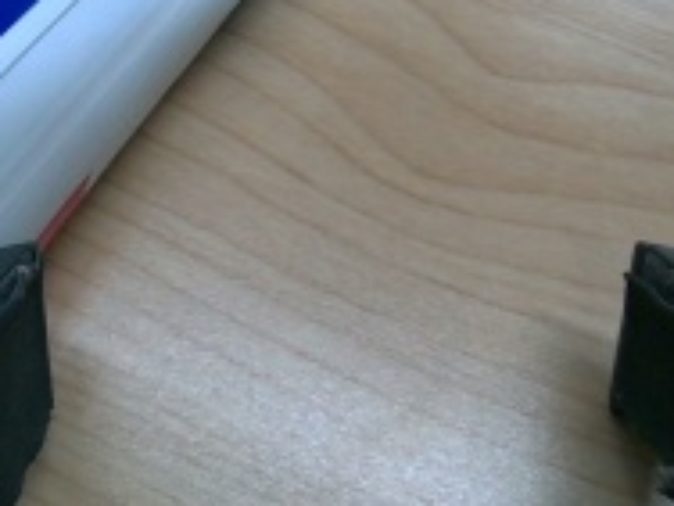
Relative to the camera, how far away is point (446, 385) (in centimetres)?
10.9

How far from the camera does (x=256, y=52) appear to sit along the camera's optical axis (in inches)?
5.29

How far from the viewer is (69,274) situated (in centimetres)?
11.2

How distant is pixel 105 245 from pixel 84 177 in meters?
0.01

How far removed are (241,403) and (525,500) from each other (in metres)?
0.04

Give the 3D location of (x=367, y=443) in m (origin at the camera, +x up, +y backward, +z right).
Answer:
(-0.025, -0.104, 0.004)

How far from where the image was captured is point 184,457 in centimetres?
10.1

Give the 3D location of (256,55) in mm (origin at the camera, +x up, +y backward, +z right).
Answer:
(34, -134, -14)

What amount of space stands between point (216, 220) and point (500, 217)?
0.04m

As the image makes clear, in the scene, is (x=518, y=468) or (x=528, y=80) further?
(x=528, y=80)

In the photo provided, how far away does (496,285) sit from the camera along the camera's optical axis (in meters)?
0.12

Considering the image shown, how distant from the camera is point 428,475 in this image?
0.10 m

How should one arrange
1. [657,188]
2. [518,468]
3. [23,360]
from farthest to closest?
[657,188], [518,468], [23,360]

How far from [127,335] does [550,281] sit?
0.06 meters

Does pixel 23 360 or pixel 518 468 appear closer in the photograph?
pixel 23 360

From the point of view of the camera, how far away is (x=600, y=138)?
13.1 centimetres

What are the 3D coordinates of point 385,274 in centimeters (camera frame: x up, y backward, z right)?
(-0.3, -11.6, 0.7)

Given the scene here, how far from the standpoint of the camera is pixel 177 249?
0.12m

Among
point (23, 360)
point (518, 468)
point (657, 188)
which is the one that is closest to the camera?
point (23, 360)

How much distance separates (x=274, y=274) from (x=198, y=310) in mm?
12

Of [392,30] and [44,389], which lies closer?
[44,389]

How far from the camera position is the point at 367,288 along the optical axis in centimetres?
11.4
